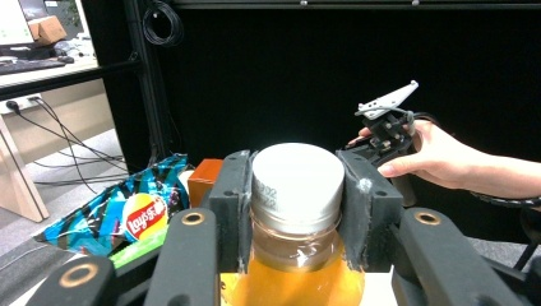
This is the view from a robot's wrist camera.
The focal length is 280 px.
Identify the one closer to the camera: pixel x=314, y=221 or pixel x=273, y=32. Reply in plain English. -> Depth-wise, of pixel x=314, y=221 and pixel x=273, y=32, the nearer is pixel x=314, y=221.
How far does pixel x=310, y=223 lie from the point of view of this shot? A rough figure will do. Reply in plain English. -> From the lens, pixel x=310, y=223 is about 0.08 m away.
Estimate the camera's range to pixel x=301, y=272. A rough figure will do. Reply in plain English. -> The scene depth at pixel x=301, y=272 is 0.09 m.
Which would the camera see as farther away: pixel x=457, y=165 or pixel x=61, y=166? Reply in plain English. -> Between pixel x=457, y=165 and pixel x=61, y=166, the one lying at greater depth is pixel x=61, y=166.
